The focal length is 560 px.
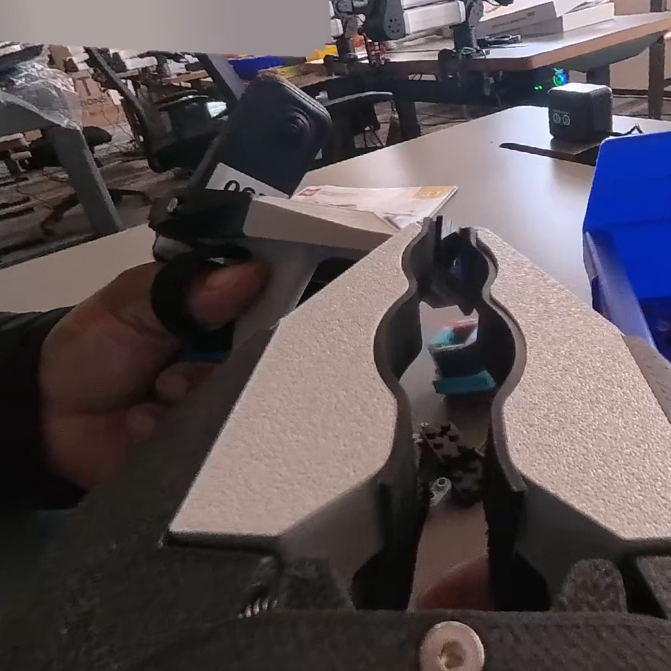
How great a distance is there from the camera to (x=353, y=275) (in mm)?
111

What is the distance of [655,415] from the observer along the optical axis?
7.5 centimetres

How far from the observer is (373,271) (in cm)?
11.1

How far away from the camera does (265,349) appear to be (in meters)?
0.10

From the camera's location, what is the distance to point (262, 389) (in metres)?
0.09

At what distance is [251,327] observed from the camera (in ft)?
0.66

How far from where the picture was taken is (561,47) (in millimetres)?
1223

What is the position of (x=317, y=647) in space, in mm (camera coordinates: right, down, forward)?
(-1, 28, 56)

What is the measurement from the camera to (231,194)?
19.8 centimetres

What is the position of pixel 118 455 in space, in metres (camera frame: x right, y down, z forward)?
(-0.083, 0.046, 0.254)

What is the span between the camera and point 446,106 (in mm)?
4486

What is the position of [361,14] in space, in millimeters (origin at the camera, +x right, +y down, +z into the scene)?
(93, -1119, 1846)
